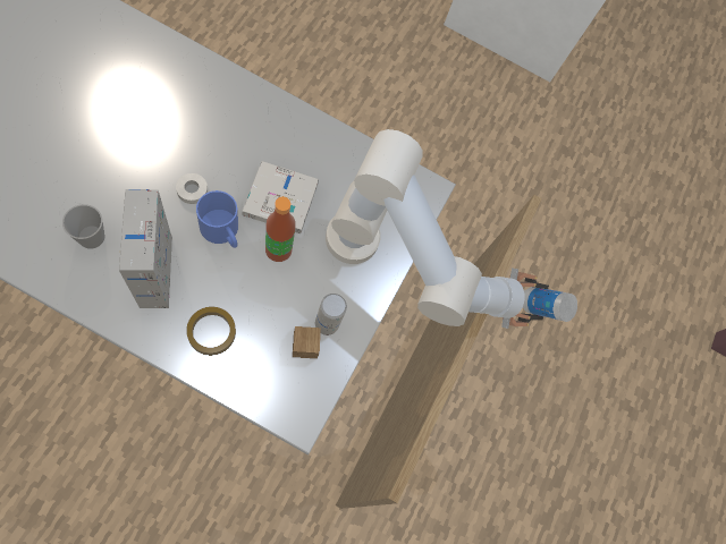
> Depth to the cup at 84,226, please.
Close to 4.6ft.
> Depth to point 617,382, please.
Close to 7.5ft.
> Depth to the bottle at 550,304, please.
Close to 4.4ft.
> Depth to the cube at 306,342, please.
Close to 4.4ft.
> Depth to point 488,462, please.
Close to 6.9ft.
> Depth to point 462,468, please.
Close to 6.9ft.
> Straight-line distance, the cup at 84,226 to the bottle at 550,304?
I get 3.3ft.
